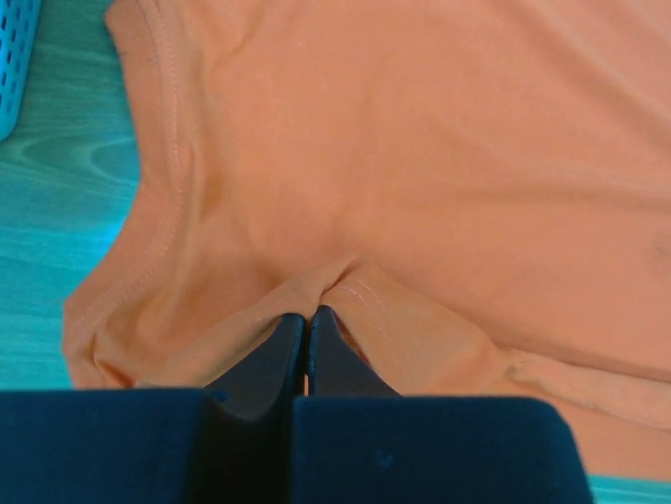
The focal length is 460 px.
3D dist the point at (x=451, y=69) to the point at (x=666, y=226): 6.5 inches
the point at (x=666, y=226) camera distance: 11.1 inches
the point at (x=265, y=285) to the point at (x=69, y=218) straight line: 4.5 inches
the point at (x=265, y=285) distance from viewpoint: 10.1 inches
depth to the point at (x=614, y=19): 11.0 inches
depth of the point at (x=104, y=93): 9.8 inches
